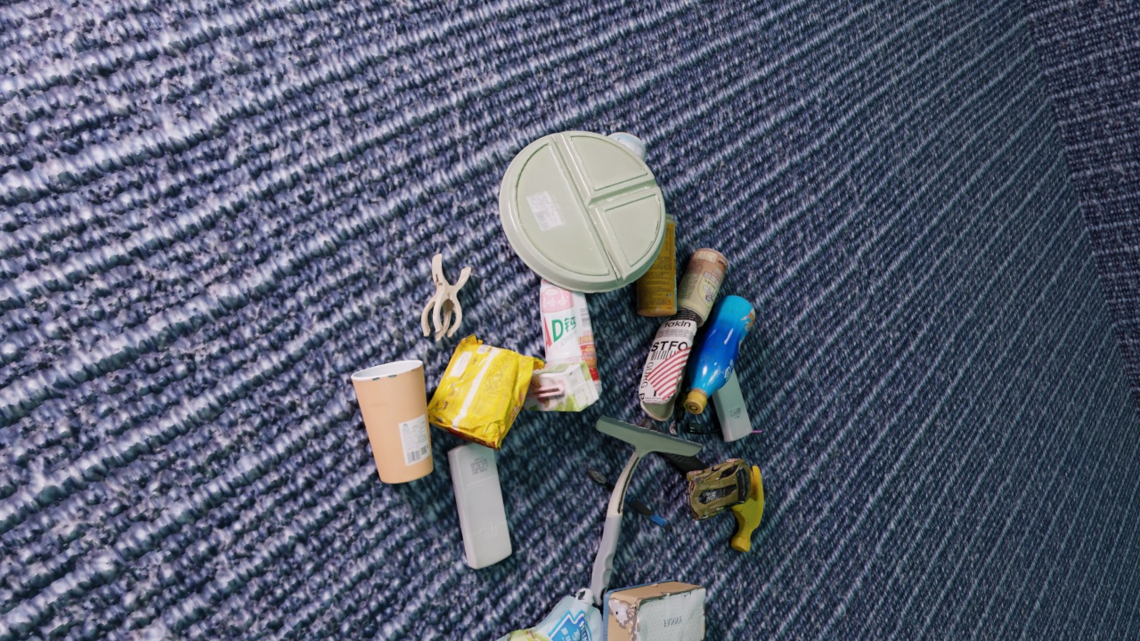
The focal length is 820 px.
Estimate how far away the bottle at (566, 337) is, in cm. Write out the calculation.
Edges: (542, 280), (599, 393)
Actual size across the view ≈ 16.5 cm
Apparent size = √((599 - 542)² + (393 - 280)²) = 127 px
Depth = focal length × actual size / apparent size = 820 × 16.5 / 127 = 106.5 cm
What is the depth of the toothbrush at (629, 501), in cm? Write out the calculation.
Edges: (585, 471), (667, 526)
Actual size across the view ≈ 13.9 cm
Apparent size = √((667 - 585)² + (526 - 471)²) = 99 px
Depth = focal length × actual size / apparent size = 820 × 13.9 / 99 = 115.1 cm
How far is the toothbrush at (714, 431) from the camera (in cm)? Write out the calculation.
Edges: (682, 427), (761, 433)
Actual size across the view ≈ 12.6 cm
Apparent size = √((761 - 682)² + (433 - 427)²) = 79 px
Depth = focal length × actual size / apparent size = 820 × 12.6 / 79 = 130.8 cm
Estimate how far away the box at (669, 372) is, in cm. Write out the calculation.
Edges: (683, 308), (650, 418)
Actual size across the view ≈ 16.6 cm
Apparent size = √((683 - 650)² + (418 - 308)²) = 115 px
Depth = focal length × actual size / apparent size = 820 × 16.6 / 115 = 118.4 cm
